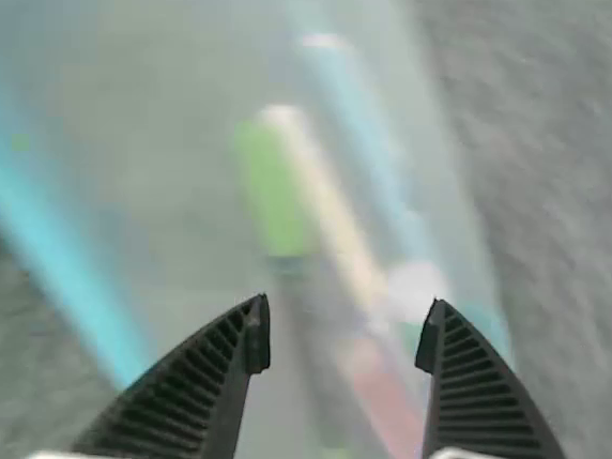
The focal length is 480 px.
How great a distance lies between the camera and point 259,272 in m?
0.195

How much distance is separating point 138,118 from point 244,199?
0.171ft

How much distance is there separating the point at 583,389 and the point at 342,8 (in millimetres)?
203

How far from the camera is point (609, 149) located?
23.5 centimetres

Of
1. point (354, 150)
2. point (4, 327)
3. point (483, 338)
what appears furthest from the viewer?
point (354, 150)

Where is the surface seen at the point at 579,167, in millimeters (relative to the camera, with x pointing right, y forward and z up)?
(131, 231, 30)

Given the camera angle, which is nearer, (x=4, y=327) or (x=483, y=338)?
(x=483, y=338)

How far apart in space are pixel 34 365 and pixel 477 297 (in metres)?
0.179

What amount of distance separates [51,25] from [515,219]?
0.212m

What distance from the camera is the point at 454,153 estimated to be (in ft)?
0.718

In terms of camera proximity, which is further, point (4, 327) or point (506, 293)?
point (506, 293)

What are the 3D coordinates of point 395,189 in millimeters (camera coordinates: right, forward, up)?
(39, 211, 17)

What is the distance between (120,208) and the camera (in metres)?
0.188

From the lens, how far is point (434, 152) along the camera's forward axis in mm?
217

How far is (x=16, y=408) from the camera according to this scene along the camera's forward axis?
0.173 m

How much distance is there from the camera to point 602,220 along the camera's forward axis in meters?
0.229

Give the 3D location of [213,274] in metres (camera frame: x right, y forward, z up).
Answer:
(-0.037, 0.191, -0.018)

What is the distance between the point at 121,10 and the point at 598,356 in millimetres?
256

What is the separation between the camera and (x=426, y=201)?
0.700 ft

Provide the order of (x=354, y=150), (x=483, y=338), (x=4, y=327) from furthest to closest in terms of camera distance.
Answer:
(x=354, y=150) → (x=4, y=327) → (x=483, y=338)

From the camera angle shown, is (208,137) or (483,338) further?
(208,137)

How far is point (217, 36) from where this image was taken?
0.204 m

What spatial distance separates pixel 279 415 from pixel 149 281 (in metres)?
0.073
